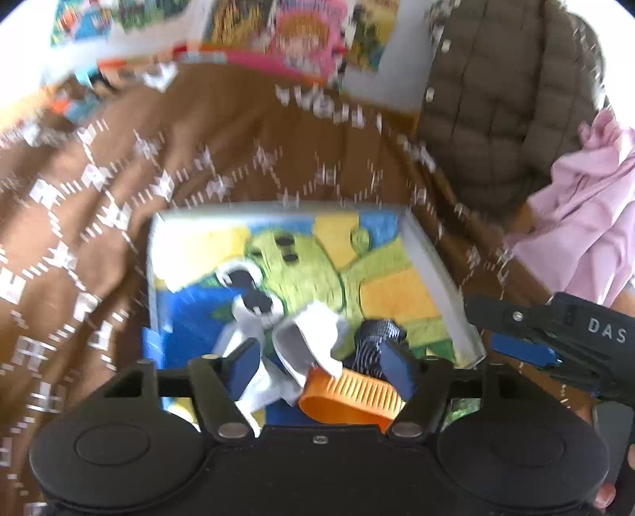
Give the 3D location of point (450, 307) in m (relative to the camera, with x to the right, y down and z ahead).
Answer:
(0.172, 0.045, 0.370)

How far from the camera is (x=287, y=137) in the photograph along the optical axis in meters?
0.40

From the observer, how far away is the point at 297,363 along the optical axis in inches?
9.66

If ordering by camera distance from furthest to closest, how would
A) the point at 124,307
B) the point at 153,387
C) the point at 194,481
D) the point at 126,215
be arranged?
the point at 126,215, the point at 124,307, the point at 153,387, the point at 194,481

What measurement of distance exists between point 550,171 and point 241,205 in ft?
1.73

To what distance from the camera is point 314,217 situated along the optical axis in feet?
1.27

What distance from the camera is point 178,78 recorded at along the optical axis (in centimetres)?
35.7

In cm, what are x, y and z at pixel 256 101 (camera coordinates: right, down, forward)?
(-9.9, -26.2, 38.9)

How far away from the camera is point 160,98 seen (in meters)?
0.34

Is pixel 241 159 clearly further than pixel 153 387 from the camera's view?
Yes

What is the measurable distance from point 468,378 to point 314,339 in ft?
0.56

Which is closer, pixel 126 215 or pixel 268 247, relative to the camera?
pixel 126 215

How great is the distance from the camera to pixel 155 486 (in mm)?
38

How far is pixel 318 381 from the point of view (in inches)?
9.51

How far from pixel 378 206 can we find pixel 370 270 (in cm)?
10.5

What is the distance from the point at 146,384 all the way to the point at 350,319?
0.27m

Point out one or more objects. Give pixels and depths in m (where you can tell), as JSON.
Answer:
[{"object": "orange ribbed holder", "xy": [353, 397], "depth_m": 0.230}, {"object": "dark striped sock", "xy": [373, 341], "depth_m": 0.291}, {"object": "olive puffer jacket", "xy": [504, 99], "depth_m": 0.457}, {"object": "pink garment", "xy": [587, 222]}, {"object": "brown patterned blanket", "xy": [99, 222], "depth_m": 0.246}]

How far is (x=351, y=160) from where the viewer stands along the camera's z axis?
1.388ft
